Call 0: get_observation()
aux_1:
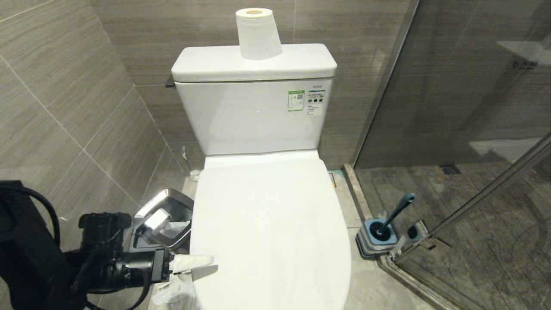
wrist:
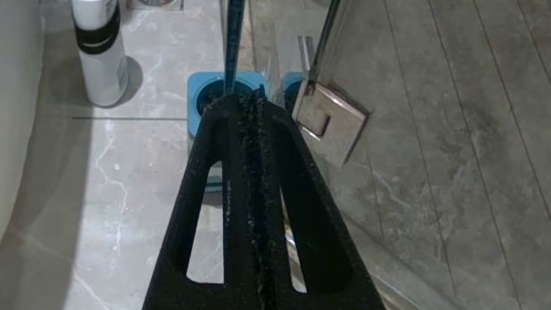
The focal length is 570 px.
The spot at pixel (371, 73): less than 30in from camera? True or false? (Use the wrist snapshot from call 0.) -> True.
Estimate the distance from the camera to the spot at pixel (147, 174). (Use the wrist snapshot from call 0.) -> It's roughly 30.6in from the lens.
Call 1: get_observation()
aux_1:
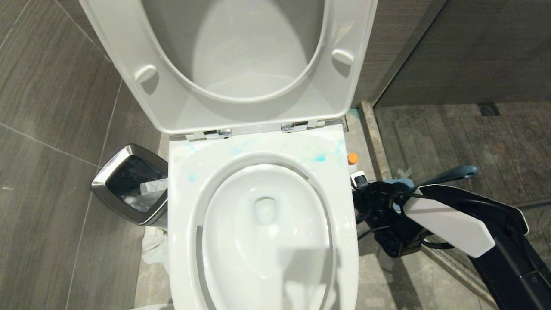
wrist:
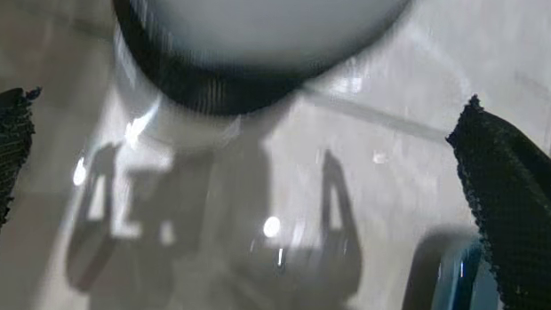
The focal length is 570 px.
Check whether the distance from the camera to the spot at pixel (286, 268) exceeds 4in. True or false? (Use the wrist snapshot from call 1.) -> True.
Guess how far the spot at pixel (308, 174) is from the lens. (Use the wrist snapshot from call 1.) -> Roughly 8.8in from the viewpoint.
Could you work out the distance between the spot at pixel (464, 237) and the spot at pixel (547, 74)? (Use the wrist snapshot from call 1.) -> I'd say 2.9in.
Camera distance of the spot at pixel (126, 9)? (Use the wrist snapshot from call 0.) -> It's roughly 35.6in from the lens.
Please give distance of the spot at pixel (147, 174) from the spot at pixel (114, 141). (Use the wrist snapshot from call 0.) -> Around 2.7in.
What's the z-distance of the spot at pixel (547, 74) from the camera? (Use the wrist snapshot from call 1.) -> Roughly 9.6in from the viewpoint.
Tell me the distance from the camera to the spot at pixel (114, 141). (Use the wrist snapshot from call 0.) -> Close to 31.1in.
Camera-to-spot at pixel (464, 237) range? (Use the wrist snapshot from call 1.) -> Roughly 9.2in.
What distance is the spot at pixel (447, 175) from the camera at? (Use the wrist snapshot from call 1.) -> About 9.2in.
